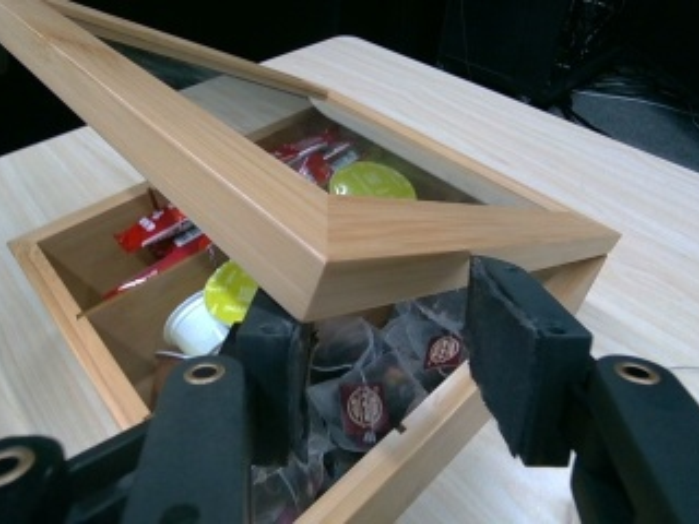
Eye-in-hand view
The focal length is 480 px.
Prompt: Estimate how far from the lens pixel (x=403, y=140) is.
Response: 30.7 cm.

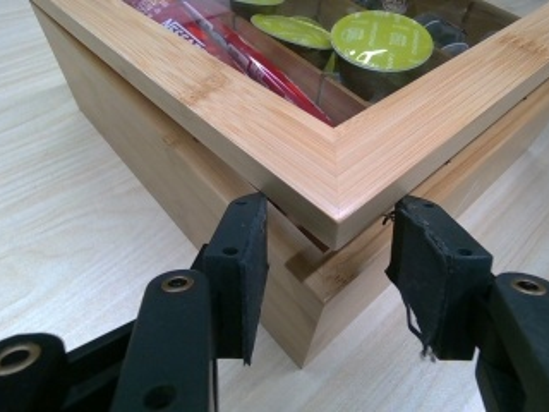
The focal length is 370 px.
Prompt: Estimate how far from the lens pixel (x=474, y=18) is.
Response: 23.1 cm.

